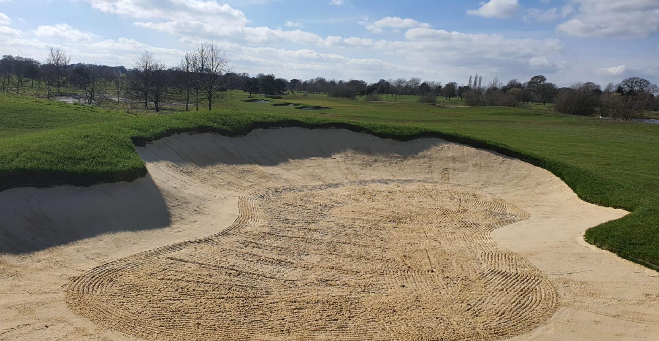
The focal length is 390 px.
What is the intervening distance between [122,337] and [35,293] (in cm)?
238

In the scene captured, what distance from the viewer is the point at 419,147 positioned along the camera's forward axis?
70.5 feet

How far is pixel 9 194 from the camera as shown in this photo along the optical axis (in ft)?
32.2

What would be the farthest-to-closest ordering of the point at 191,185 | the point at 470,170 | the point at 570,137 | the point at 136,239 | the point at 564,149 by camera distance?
the point at 570,137
the point at 564,149
the point at 470,170
the point at 191,185
the point at 136,239

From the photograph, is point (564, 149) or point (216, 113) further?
point (564, 149)

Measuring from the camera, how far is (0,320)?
662cm

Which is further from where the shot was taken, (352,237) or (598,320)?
(352,237)

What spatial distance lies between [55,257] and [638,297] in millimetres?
13228

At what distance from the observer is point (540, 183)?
18328 millimetres

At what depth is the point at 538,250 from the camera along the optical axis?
11297 millimetres

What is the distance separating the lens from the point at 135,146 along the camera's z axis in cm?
1471

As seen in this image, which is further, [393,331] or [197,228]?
[197,228]

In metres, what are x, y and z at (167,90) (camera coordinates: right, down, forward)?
(-26.88, -13.25, 65.00)

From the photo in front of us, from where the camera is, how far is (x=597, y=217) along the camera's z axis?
14.0 m

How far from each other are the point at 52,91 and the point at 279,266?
2845 inches

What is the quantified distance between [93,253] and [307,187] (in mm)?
8602

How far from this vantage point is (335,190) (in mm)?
16344

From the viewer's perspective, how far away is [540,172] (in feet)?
62.4

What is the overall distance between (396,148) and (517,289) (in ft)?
42.1

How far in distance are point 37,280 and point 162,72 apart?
5874 cm

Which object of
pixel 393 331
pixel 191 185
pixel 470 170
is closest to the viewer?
pixel 393 331

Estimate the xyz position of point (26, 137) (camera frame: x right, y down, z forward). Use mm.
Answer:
(-10276, -1131, 13320)

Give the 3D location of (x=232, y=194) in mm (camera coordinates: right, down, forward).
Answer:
(-3607, 910, 14641)
